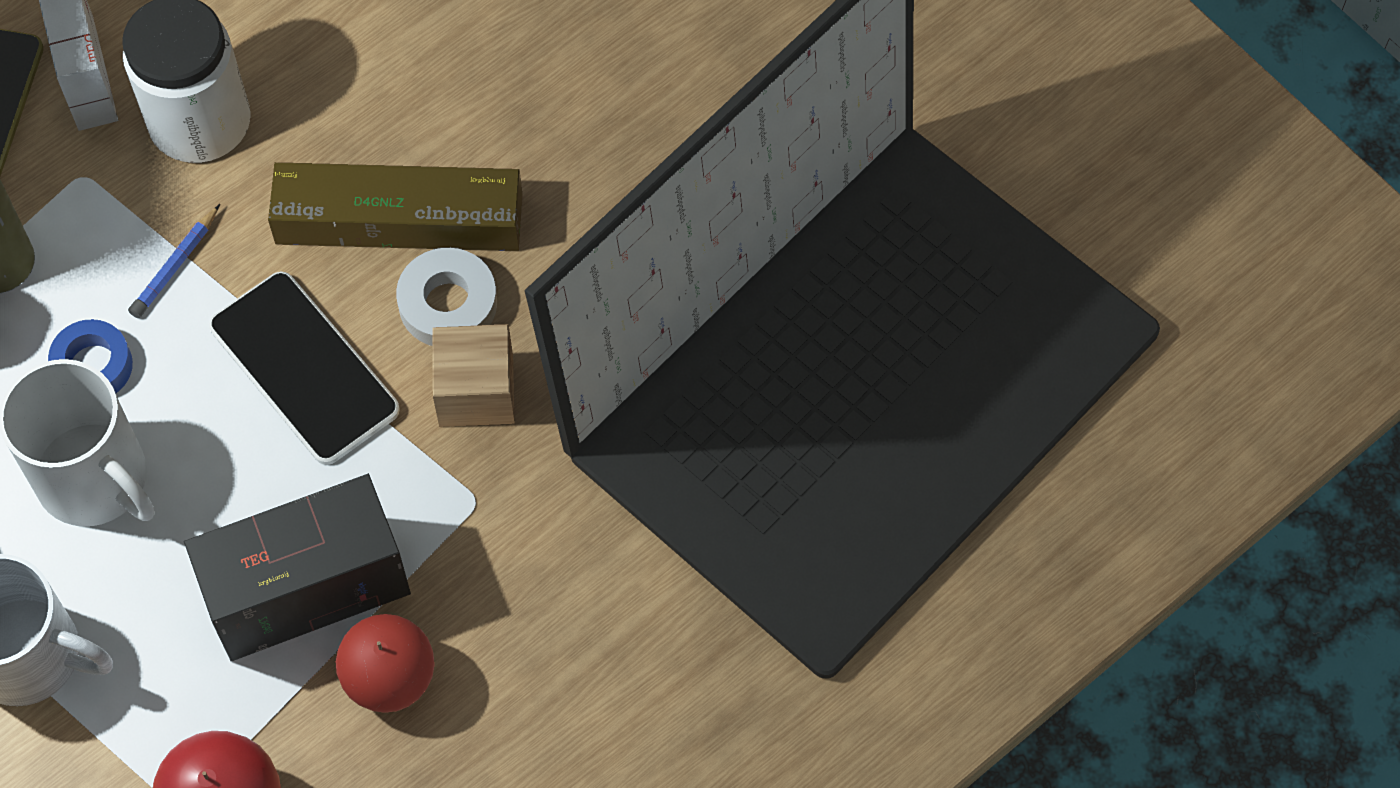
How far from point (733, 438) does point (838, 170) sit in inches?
8.22

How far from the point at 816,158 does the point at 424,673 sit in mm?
446

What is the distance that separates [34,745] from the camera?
5.826ft

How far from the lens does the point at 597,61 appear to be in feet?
6.55

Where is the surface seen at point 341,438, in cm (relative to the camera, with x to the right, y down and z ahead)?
(-24.8, 3.1, 185.8)

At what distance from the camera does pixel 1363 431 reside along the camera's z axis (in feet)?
6.14

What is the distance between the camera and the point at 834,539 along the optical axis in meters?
1.82

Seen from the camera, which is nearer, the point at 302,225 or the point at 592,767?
the point at 592,767

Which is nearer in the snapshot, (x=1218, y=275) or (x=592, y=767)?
(x=592, y=767)

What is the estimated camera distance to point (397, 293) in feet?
6.21

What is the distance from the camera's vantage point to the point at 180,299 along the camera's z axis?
1.91 m

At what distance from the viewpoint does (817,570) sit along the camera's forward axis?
5.956 ft

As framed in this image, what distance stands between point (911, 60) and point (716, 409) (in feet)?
0.92

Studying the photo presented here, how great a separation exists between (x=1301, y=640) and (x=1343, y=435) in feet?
2.33

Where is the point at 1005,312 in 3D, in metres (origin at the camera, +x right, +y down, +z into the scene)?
(0.216, -0.058, 1.897)

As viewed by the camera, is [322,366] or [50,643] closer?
[50,643]

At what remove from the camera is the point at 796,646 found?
1793 millimetres

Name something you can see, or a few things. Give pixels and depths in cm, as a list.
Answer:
- phone [304, 367]: 188.0 cm
- mug [38, 637]: 171.9 cm
